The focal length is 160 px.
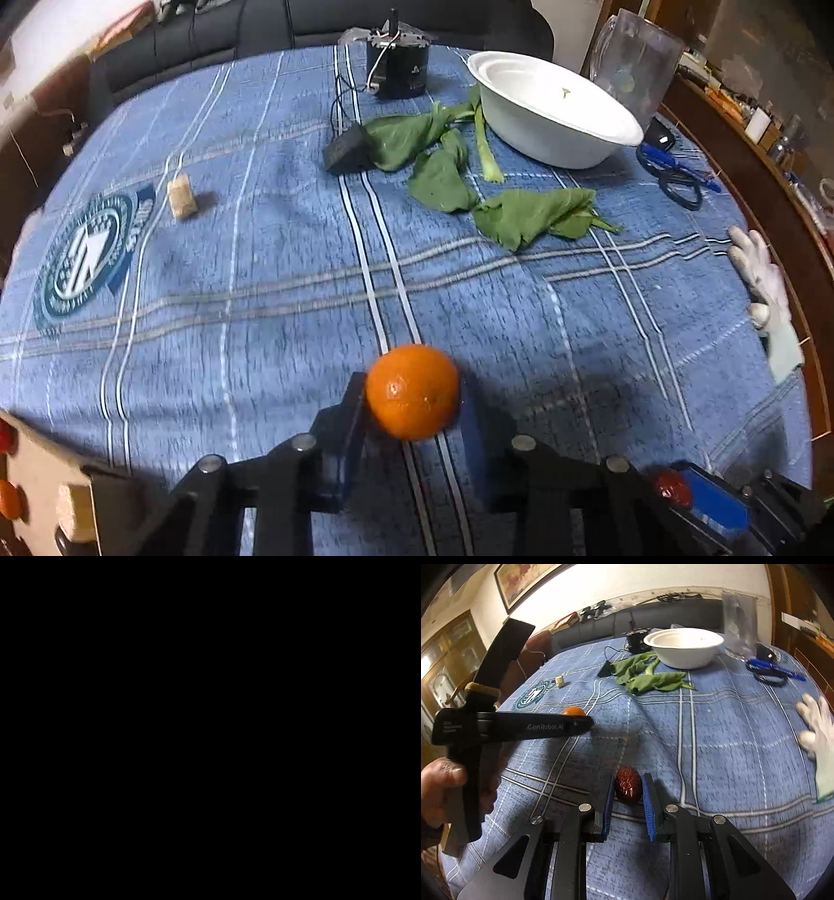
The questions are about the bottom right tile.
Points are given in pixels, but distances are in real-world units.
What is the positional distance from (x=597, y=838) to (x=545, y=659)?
180.4 cm

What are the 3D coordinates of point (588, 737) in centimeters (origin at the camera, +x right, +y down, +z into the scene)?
(-4.6, 0.1, 19.3)

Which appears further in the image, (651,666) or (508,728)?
(651,666)

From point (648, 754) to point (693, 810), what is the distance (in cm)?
6.6

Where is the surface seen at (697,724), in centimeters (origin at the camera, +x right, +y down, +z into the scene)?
(7.8, -1.3, 16.2)

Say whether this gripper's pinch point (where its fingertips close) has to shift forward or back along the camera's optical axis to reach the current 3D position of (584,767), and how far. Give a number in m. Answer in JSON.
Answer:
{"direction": "forward", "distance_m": 0.035}

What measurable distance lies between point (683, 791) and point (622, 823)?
2.19 inches

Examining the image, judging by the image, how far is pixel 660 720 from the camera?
0.18 metres

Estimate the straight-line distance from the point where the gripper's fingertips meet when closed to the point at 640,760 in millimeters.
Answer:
29

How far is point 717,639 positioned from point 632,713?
21.0 cm

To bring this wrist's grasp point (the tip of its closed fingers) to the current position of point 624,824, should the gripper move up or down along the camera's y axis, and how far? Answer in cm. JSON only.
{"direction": "down", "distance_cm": 3.5}

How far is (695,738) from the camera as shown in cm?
15.1

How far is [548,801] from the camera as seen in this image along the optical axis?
0.14 meters

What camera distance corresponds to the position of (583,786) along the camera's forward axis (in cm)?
14.9

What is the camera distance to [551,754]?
0.622ft

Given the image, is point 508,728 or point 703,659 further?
point 703,659

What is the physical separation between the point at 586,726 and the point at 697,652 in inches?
7.62

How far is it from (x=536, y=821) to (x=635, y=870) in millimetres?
82

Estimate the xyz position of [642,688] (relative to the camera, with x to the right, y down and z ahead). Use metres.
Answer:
(0.023, -0.068, 0.220)

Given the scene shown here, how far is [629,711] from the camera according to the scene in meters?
0.19

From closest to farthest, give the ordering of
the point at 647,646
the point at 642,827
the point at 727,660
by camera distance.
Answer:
the point at 642,827 < the point at 727,660 < the point at 647,646

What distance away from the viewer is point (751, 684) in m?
0.18

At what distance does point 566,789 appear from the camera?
152 mm

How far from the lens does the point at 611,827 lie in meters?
0.12

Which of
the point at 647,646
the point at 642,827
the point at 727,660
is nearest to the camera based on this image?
the point at 642,827

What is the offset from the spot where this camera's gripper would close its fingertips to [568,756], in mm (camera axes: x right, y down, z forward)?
(-69, -12, 50)

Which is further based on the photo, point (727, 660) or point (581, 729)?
point (727, 660)
